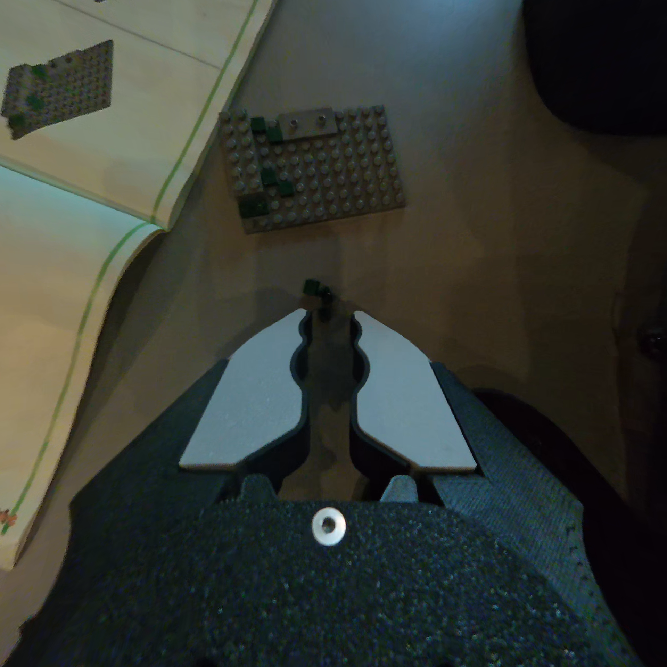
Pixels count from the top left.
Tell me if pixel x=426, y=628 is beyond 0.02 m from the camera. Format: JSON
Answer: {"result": true}
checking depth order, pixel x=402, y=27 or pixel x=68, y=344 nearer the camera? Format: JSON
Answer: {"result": "pixel x=68, y=344"}
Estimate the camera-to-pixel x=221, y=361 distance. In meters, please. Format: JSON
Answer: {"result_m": 0.093}
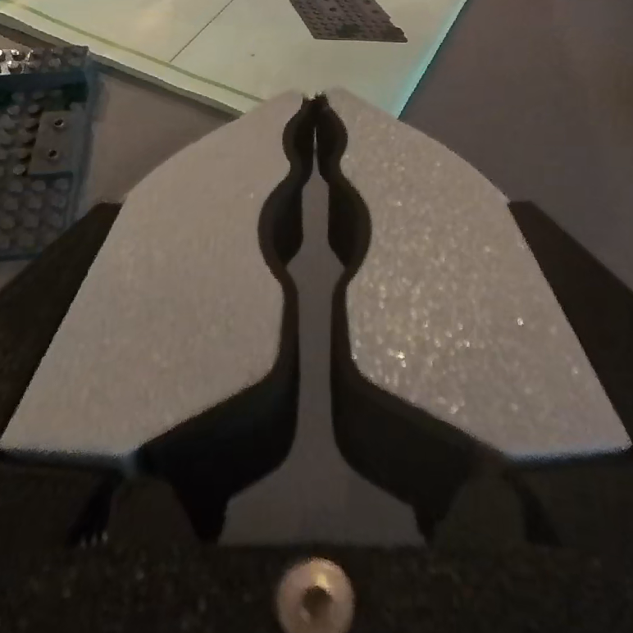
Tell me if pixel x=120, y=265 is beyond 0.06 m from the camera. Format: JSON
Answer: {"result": true}
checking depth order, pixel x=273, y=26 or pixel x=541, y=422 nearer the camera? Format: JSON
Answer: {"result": "pixel x=541, y=422"}
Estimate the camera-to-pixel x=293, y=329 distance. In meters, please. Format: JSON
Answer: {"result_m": 0.080}
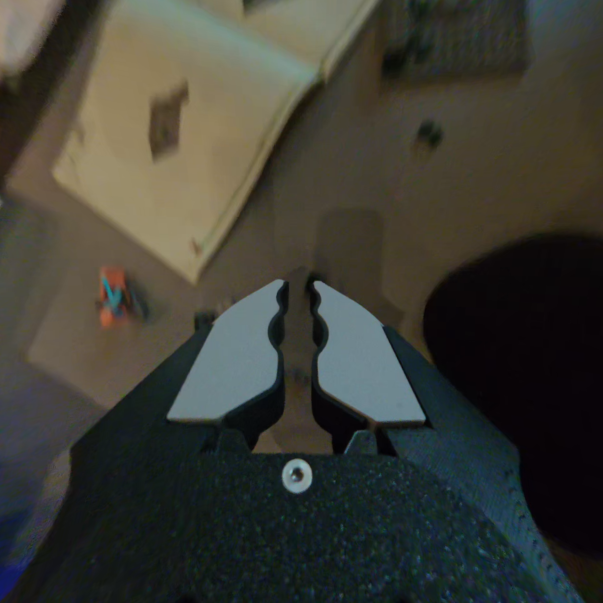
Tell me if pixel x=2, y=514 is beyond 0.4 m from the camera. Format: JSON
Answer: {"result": false}
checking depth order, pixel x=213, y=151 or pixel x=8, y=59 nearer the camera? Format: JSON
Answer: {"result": "pixel x=213, y=151"}
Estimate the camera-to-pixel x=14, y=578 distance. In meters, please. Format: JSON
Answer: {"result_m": 0.212}
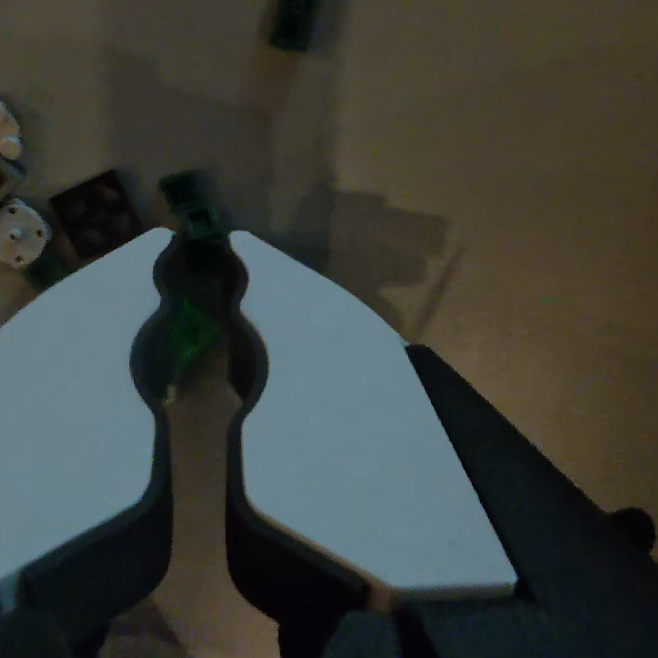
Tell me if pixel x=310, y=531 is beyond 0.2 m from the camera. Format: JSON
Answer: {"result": false}
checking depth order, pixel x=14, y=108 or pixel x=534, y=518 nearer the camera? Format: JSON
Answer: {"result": "pixel x=534, y=518"}
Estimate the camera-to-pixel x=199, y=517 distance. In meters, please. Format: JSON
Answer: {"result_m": 0.169}
